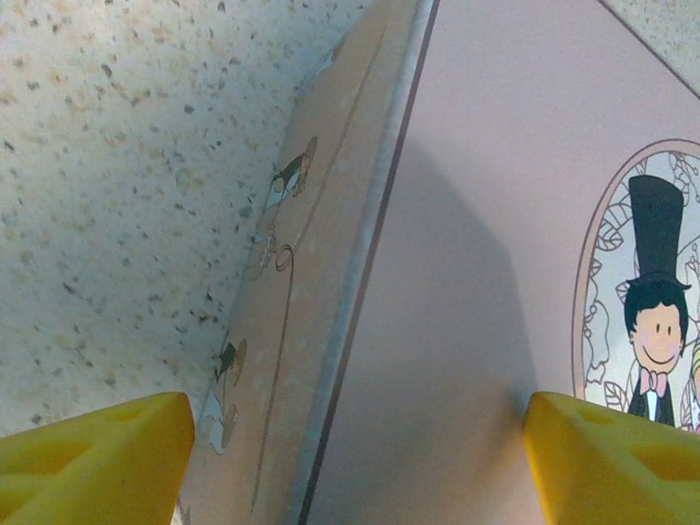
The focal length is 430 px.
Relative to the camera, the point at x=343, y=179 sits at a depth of 9.2 cm.
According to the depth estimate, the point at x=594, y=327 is 10.5 cm from the camera.
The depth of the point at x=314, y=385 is 7.5 cm.
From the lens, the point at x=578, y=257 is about 10.4 cm away.
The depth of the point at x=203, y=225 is 14.3 cm.
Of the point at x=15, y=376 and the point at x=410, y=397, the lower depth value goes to the point at x=410, y=397.
